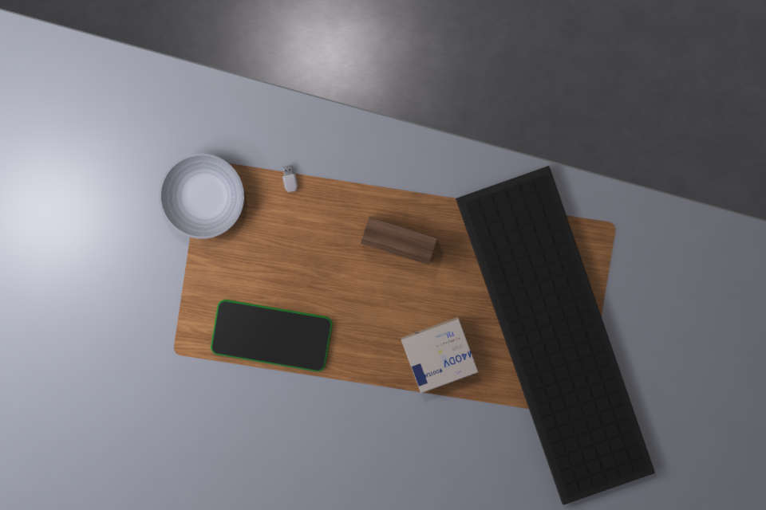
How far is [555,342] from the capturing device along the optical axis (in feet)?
4.931

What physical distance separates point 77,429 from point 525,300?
2.044 feet

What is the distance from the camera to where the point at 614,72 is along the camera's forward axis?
2199 millimetres

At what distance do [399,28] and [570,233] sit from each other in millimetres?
835

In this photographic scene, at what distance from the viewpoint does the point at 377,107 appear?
220.2cm

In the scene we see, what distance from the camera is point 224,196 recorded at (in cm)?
150.7

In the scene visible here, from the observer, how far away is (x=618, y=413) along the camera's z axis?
1.507m

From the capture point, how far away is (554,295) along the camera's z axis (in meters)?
1.500

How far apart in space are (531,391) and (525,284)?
144 millimetres

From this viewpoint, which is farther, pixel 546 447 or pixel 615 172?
pixel 615 172

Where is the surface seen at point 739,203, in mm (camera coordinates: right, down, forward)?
(692, -100, 2210)

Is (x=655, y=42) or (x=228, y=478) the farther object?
(x=655, y=42)

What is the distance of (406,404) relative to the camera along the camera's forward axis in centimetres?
152.5

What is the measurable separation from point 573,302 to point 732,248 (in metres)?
0.227

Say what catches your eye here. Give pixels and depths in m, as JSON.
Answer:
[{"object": "keyboard", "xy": [555, 335], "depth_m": 1.506}, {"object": "bowl", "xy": [201, 196], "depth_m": 1.507}]

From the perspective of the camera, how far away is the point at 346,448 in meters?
1.527

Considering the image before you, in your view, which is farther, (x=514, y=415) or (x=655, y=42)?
(x=655, y=42)

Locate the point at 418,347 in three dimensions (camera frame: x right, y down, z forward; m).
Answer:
(0.047, 0.121, 1.493)
